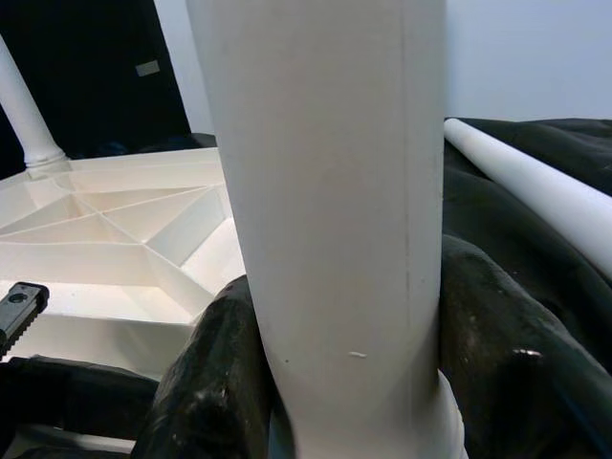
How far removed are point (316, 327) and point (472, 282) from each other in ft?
0.09

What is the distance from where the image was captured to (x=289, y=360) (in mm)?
69

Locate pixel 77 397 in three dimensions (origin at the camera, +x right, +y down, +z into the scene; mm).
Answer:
(-81, 61, 135)

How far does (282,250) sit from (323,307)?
12 mm

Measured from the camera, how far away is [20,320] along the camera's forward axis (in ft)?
0.43

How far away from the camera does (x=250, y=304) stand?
7.1cm

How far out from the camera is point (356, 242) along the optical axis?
5.9 centimetres

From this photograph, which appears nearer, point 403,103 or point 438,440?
point 403,103

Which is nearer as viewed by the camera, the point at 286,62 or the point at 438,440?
the point at 286,62

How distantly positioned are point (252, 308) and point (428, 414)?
39mm

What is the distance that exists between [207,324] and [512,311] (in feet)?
0.16

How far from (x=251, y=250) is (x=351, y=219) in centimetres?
1.7

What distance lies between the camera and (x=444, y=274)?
70 millimetres

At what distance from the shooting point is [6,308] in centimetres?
13.1

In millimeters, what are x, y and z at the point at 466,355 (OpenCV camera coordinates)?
(25, 21, 62)

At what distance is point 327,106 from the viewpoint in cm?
5.4

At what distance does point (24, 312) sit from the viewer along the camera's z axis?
0.13 m

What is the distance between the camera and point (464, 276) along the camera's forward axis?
68 millimetres

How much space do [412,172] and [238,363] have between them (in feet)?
0.13

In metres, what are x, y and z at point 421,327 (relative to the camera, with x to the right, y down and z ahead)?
(0.019, 0.018, 0.066)
